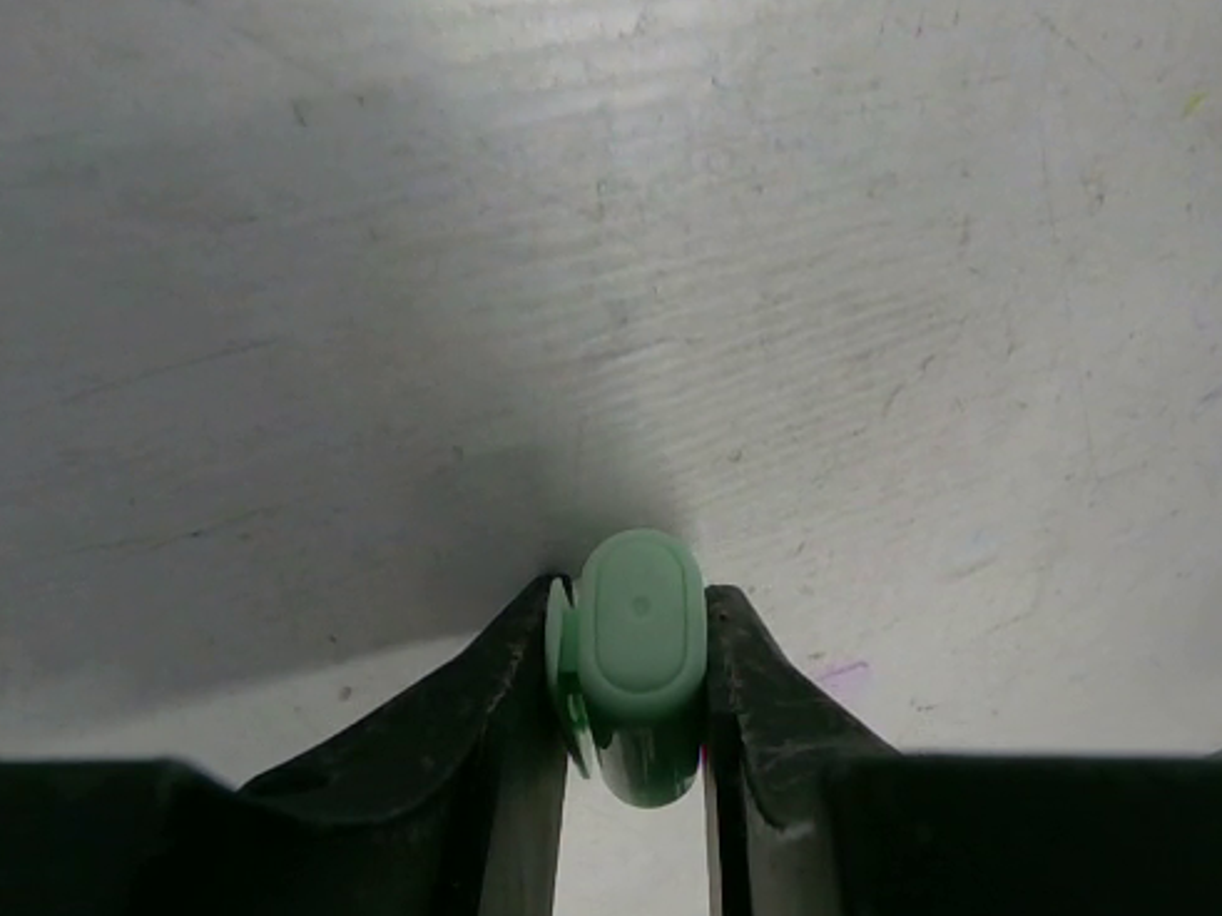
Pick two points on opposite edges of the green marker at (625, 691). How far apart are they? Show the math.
Physical size ≈ 3.9 cm
Opposite edges: (625, 533), (625, 800)
Size in the image = 800 - 533 = 267 px
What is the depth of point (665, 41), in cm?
9.9
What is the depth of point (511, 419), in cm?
12.4
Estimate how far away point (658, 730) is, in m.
0.12
